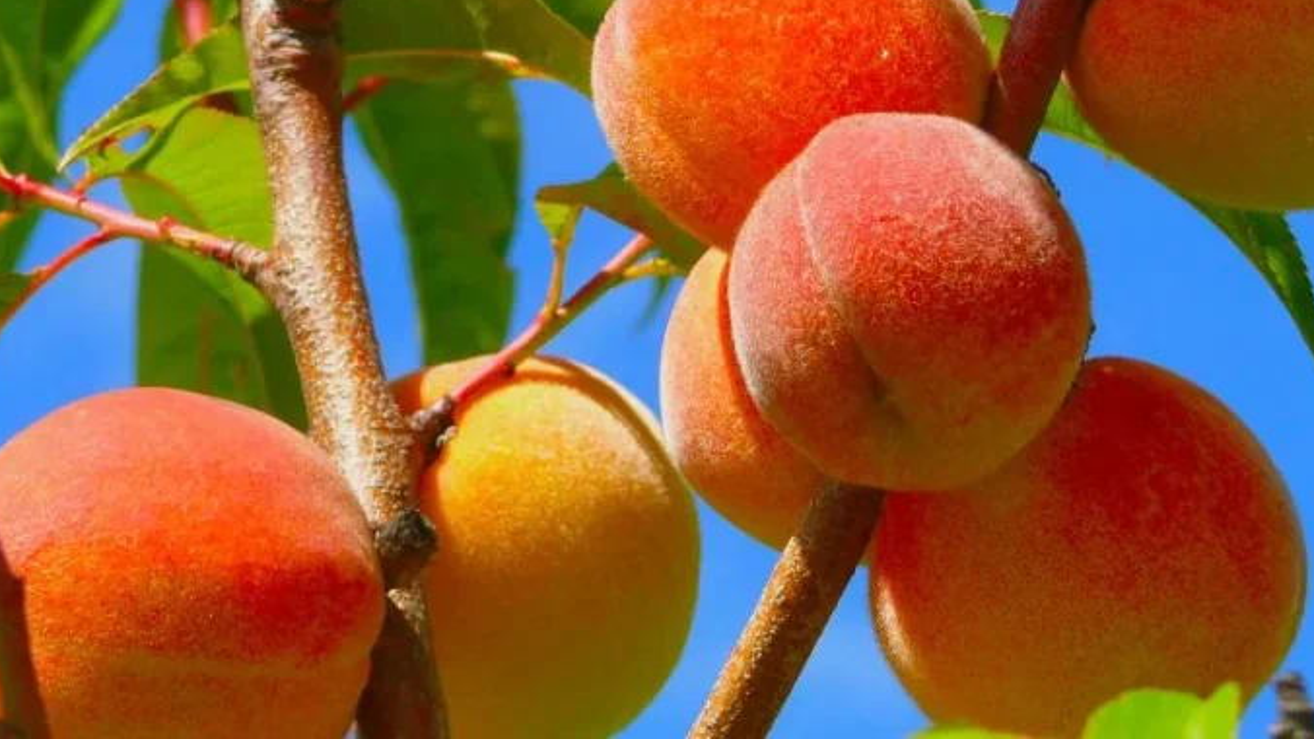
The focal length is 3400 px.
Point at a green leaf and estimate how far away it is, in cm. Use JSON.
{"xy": [385, 39], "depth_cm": 60.3}
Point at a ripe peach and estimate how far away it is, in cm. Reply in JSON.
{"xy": [1095, 563], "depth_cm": 47.4}
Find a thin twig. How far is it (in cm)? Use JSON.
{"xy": [306, 177], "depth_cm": 54.9}
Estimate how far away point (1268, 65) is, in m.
0.472
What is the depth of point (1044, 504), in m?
0.476
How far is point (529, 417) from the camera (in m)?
0.570
